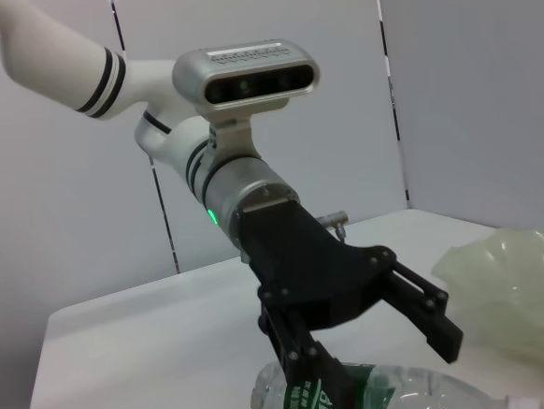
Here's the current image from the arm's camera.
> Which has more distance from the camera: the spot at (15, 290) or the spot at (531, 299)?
The spot at (15, 290)
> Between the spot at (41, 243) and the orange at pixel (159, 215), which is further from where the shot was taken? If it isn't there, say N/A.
N/A
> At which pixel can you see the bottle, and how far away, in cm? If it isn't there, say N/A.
(390, 403), 33.2 cm
